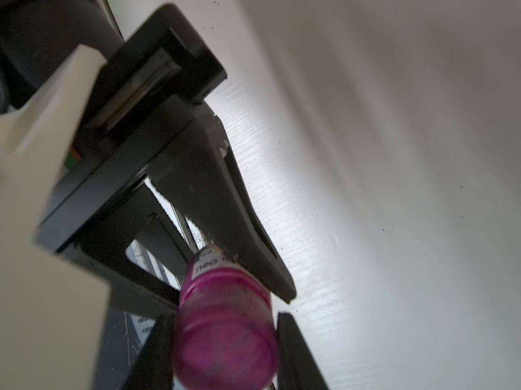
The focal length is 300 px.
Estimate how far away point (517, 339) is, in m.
0.184
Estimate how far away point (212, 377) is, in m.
0.081
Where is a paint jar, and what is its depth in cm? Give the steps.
Location: (226, 337)
Edge pixels: (176, 319), (274, 329)
Size in pixels = √((274 − 176)² + (329 − 319)²) = 99 px
True size ≈ 2.8 cm
Depth = focal length × true size ÷ size in pixels = 300 × 2.8 ÷ 99 = 8.5 cm
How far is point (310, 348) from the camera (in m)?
0.240
